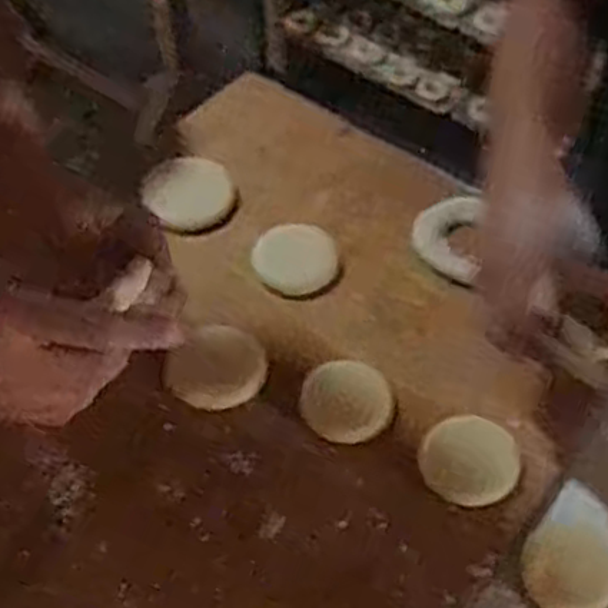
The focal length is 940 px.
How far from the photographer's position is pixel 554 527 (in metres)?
0.596

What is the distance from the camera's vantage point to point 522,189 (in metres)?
0.605

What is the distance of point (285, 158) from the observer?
32.64 inches

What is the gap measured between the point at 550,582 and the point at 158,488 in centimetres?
25.9

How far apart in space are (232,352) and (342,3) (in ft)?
4.832

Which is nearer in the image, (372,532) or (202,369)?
(372,532)

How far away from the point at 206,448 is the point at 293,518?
7.7 cm

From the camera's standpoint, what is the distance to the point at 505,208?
0.605 m

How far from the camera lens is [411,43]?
1922 millimetres

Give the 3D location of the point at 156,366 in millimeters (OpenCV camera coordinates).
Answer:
(-101, 44, 649)

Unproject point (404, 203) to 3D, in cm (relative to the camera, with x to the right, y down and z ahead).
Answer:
(8.3, -8.1, 78.4)

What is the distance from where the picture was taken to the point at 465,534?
595 mm

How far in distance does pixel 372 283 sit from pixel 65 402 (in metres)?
0.295

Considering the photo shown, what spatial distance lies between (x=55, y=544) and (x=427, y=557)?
0.235 meters

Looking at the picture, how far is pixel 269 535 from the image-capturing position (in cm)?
59.4

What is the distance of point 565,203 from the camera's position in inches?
23.68

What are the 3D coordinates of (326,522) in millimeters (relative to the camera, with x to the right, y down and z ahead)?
(15, 143, 600)

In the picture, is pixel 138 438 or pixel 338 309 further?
pixel 338 309

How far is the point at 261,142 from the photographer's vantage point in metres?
0.839

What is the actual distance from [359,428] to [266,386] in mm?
73
